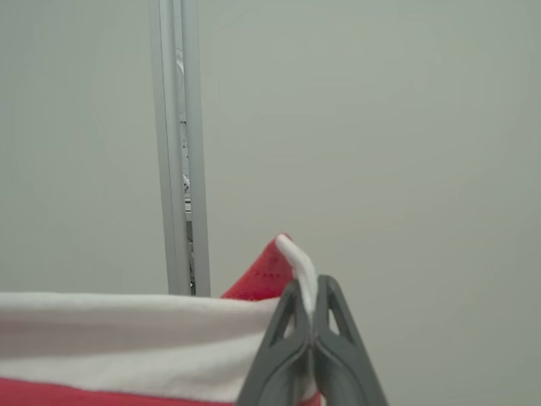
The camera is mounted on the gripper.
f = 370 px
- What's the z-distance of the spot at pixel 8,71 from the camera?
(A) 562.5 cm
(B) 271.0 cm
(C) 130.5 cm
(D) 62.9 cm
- (D)
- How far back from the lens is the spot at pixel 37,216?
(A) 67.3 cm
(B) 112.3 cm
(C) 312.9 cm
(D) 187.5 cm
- (A)
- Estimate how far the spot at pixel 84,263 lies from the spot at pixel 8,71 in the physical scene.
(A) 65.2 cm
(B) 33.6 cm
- (B)
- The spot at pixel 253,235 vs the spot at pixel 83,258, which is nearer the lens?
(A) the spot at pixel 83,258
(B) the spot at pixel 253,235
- (B)
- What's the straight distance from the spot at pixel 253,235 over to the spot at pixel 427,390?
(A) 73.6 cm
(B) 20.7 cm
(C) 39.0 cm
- (C)
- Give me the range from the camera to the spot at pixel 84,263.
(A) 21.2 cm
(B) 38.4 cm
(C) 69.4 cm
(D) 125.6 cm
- (C)
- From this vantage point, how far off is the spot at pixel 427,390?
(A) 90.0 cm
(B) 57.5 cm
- (B)
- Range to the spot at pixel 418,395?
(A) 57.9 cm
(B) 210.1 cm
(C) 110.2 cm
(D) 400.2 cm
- (A)
